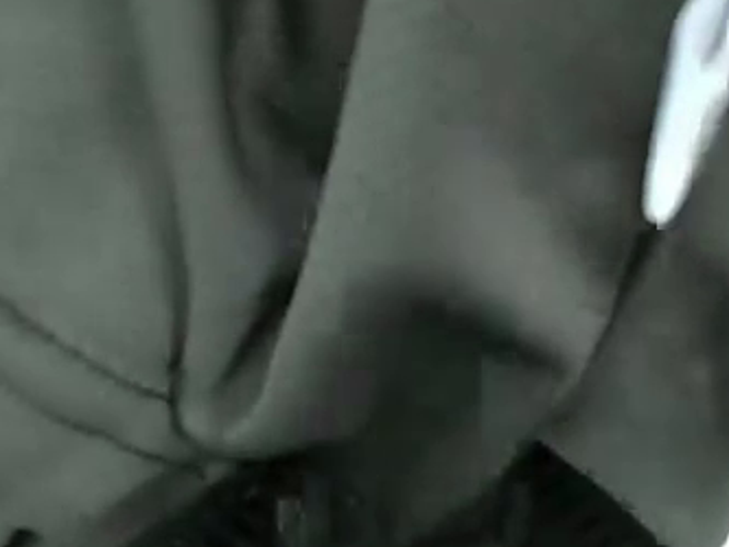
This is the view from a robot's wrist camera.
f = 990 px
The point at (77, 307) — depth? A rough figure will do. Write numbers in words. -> One hundred seventeen millimetres.
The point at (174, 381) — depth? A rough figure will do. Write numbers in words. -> One hundred twenty-three millimetres.
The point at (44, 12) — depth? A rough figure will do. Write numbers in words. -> One hundred ten millimetres.
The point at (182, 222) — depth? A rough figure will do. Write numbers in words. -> One hundred seventeen millimetres.
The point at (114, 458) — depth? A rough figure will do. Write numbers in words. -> One hundred twenty-six millimetres.
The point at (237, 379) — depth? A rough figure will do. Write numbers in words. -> One hundred twenty-four millimetres.
